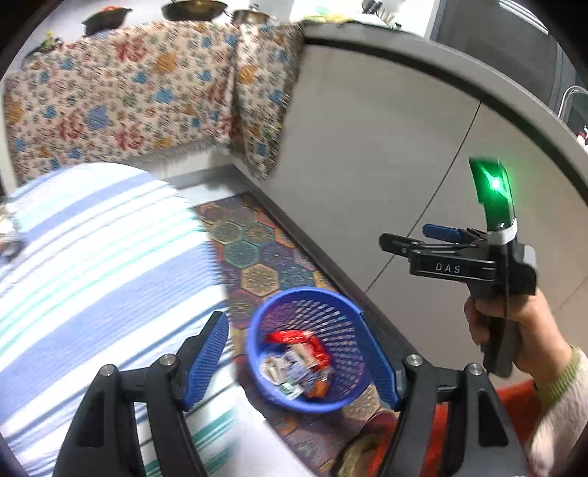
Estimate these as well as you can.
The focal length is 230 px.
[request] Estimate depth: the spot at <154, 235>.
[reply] 262 millimetres
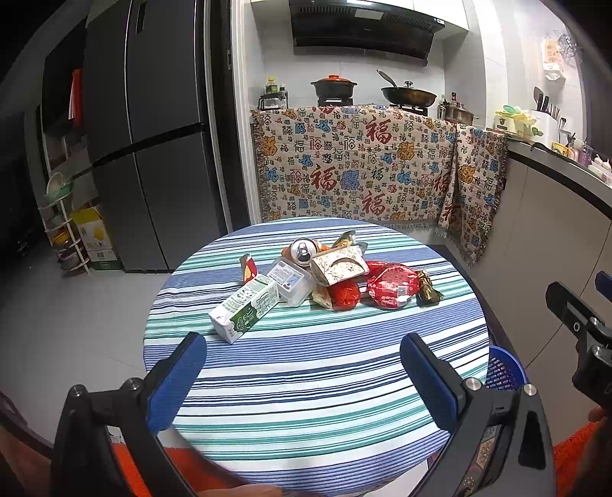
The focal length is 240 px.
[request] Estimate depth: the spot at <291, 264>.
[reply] 445 millimetres
